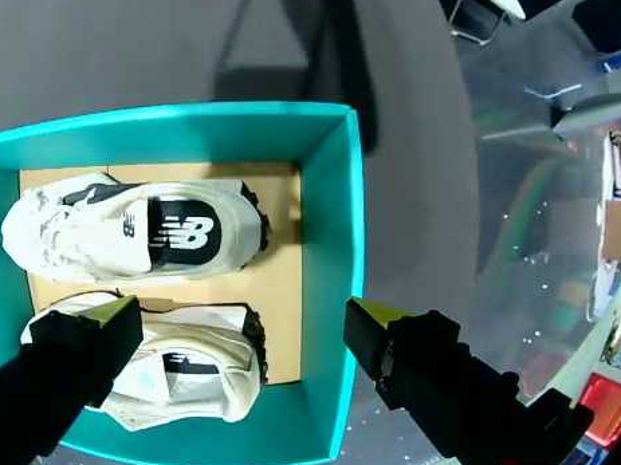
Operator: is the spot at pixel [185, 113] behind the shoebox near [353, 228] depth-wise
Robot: no
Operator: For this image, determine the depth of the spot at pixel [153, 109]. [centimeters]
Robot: 13.7 centimeters
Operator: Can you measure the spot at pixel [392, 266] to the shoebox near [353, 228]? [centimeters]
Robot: 19.3 centimeters
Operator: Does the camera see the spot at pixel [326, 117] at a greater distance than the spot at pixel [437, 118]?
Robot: no
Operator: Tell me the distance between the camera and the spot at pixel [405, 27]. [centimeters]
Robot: 32.4 centimeters
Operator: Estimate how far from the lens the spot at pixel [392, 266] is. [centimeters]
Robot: 35.1 centimeters
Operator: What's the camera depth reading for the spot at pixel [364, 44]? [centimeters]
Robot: 31.0 centimeters
